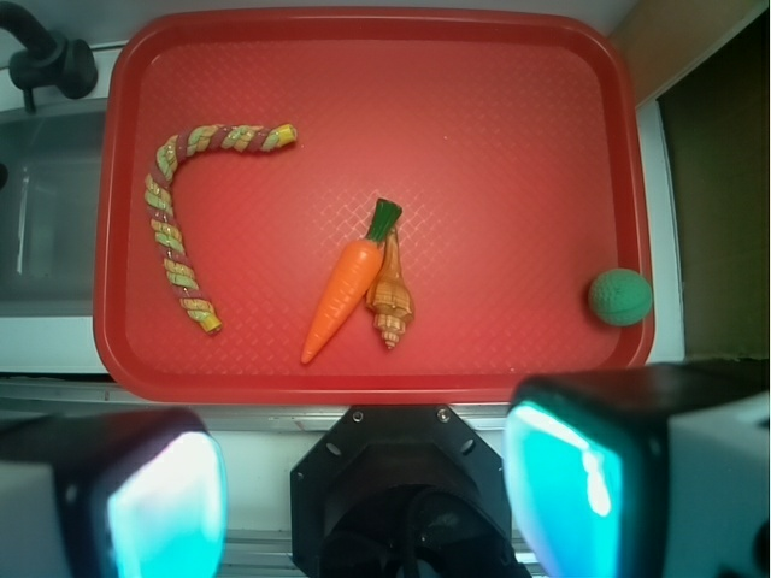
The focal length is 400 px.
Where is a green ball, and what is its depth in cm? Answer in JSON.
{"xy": [621, 298], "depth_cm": 26.1}
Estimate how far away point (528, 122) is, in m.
0.31
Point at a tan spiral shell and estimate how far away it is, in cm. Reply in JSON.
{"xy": [392, 295], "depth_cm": 26.8}
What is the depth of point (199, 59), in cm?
30.2
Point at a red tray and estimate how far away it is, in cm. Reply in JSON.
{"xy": [482, 72], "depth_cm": 30.9}
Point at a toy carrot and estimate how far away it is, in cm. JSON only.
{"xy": [351, 283], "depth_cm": 27.3}
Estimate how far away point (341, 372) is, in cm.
28.5
